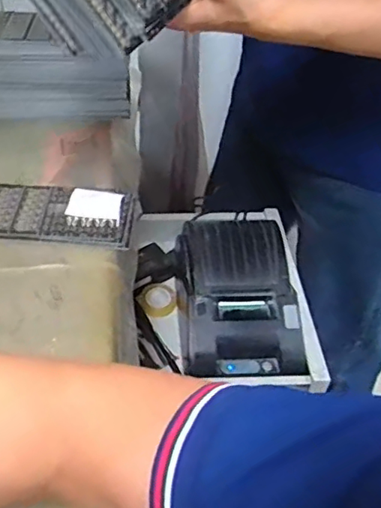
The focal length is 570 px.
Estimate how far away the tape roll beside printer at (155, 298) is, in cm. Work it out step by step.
Edges: (138, 300), (176, 300)
Real size ≈ 5.4 cm
Size in the image = 176 − 138 = 38 px
Depth = focal length × real size / size in the image = 570 × 5.4 / 38 = 81.0 cm
